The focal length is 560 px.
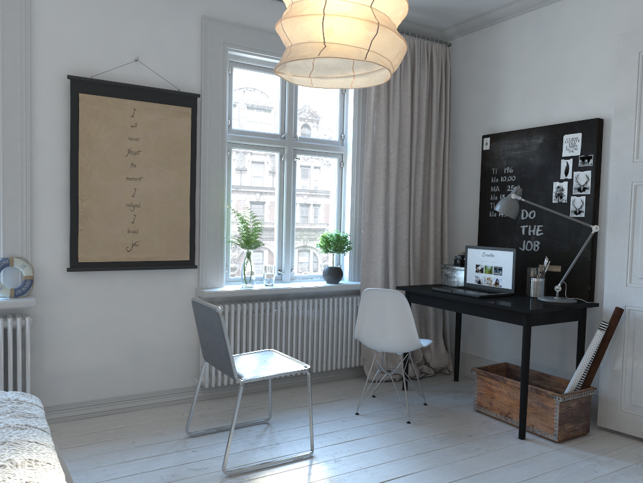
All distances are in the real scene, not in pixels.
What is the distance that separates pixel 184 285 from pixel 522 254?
2374mm

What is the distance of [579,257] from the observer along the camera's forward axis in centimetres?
360

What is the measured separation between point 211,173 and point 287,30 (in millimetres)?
2466

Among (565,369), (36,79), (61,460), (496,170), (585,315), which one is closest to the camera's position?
(61,460)

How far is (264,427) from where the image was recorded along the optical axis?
3265mm

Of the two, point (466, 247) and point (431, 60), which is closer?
point (466, 247)

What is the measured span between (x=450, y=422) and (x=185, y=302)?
73.2 inches

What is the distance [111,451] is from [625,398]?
2.91m

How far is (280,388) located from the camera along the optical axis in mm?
4046

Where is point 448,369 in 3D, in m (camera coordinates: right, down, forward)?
(1.03, 0.96, 4.54)

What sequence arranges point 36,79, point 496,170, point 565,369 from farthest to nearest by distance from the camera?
point 496,170 → point 565,369 → point 36,79

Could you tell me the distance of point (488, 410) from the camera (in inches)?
140

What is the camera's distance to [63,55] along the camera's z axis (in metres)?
3.22

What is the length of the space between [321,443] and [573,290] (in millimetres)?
1922

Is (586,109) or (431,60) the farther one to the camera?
(431,60)

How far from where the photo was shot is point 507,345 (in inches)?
165

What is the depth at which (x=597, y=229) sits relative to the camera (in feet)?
11.1

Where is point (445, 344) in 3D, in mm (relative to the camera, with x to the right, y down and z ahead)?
(1014, 756, 4551)

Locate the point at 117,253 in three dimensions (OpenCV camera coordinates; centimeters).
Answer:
(-125, 1, 342)

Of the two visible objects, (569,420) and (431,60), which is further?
(431,60)

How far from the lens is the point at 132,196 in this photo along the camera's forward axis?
135 inches

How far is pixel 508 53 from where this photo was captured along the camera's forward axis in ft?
13.6

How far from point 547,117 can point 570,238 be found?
872 millimetres
